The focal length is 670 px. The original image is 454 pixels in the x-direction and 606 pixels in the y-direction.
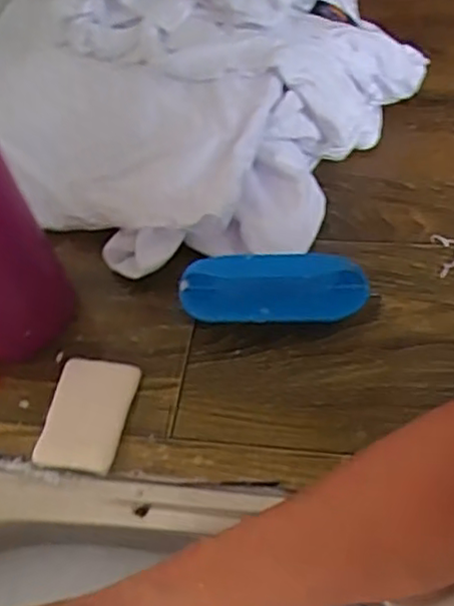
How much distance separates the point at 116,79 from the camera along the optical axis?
1.713 ft

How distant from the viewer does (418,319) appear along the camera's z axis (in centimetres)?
46.3

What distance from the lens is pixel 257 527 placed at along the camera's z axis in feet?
1.088

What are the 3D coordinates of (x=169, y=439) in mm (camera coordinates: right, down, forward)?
(-37, 89, 435)

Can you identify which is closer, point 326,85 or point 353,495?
point 353,495

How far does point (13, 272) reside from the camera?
43.9 cm

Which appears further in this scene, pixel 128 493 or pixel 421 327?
pixel 421 327

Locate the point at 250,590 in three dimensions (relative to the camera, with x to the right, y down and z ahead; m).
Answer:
(0.012, 0.144, 0.331)

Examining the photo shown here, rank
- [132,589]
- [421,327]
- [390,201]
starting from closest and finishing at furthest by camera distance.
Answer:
[132,589]
[421,327]
[390,201]

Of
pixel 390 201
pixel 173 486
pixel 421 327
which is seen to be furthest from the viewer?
pixel 390 201

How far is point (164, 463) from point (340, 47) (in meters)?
0.332

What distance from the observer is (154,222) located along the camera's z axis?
1.573 ft

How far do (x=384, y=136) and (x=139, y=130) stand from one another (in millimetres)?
210

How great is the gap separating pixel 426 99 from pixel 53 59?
31.9cm

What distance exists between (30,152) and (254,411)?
0.275m

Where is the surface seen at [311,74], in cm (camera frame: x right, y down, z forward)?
(6.1, -16.5, 48.7)

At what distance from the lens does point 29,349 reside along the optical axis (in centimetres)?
48.4

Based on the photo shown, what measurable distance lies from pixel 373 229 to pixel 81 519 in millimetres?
294

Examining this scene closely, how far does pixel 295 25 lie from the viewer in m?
0.511

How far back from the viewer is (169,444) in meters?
0.432

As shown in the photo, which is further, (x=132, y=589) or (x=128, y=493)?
(x=128, y=493)

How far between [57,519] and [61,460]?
0.037 meters

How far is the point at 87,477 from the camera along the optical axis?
0.423m
